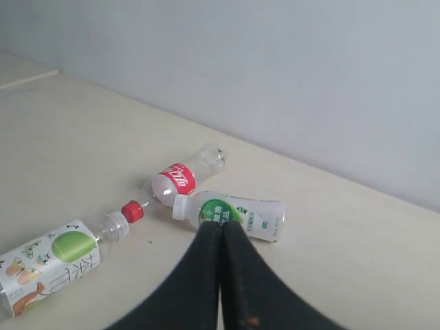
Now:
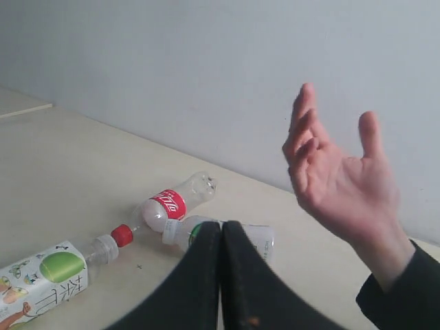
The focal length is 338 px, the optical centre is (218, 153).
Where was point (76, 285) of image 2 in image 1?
[88, 263]
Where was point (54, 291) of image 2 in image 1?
[67, 270]
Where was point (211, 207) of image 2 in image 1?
[221, 179]
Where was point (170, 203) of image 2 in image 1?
[179, 178]
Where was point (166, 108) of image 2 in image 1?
[174, 75]
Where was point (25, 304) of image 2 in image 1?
[39, 284]
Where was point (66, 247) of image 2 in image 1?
[77, 226]
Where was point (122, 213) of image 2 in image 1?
[131, 187]
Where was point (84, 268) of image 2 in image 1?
[95, 247]
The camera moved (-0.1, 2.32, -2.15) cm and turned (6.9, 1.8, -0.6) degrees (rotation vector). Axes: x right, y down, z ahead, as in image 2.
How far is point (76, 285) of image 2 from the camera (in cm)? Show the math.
Match in image 1: (88, 263)
Lens distortion: small
Without the rotation = (88, 263) rotated by (-6.9, -1.8, 0.6) degrees = (67, 310)
Disparity in y = 310 - 285 = 25 px
Pixels from centre = 310 - 153 = 157 px
Depth = (focal length * move down - pixels from centre * move ahead) / disparity = (338 * 2.32 - 157 * (-2.15)) / 25 = (784.16 - (-337.55)) / 25 = 1121.71 / 25 = 44.9 cm
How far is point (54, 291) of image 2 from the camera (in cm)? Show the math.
Match in image 1: (67, 270)
Lens distortion: small
Without the rotation = (67, 270) rotated by (-6.9, -1.8, 0.6) degrees = (44, 318)
Disparity in y = 318 - 291 = 27 px
Pixels from centre = 318 - 153 = 165 px
Depth = (focal length * move down - pixels from centre * move ahead) / disparity = (338 * 2.32 - 165 * (-2.15)) / 27 = (784.16 - (-354.75)) / 27 = 1138.91 / 27 = 42.2 cm
